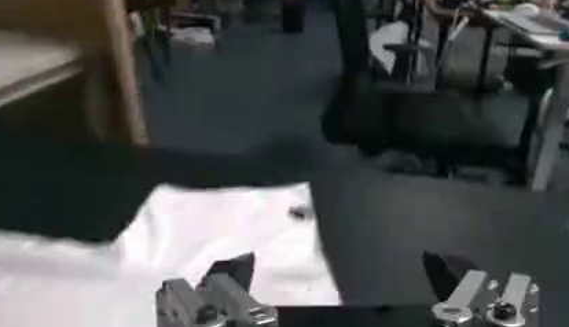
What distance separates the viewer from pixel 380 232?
470mm

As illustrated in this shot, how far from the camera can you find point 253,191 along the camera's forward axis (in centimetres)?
53.9

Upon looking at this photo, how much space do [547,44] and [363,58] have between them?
24.10 inches

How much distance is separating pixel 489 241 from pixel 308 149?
2115mm

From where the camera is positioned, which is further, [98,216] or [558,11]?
[558,11]

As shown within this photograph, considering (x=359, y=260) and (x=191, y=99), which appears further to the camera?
(x=191, y=99)

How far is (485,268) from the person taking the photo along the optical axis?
0.42 meters

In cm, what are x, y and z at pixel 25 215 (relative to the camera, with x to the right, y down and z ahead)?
(-27.6, 5.5, 49.9)

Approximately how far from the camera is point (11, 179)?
570mm

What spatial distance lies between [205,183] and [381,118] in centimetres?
108.1

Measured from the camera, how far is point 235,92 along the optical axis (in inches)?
132.48

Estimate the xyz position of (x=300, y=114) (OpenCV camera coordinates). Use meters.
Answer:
(0.111, -0.326, 3.001)

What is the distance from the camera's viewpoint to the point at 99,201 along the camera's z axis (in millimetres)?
525

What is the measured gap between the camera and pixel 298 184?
1.831 feet

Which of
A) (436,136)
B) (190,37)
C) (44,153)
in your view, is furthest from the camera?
(190,37)

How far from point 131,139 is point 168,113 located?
69.81 inches

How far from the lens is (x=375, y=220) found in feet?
1.60

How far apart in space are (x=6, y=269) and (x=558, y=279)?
0.51m

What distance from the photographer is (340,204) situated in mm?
520

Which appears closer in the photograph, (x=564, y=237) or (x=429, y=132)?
(x=564, y=237)

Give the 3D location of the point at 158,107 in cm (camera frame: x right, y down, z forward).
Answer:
(-84.1, -37.6, 309.0)

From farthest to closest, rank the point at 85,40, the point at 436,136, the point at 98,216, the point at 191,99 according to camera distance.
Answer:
the point at 191,99 → the point at 436,136 → the point at 85,40 → the point at 98,216

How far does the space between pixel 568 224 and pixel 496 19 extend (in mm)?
1446
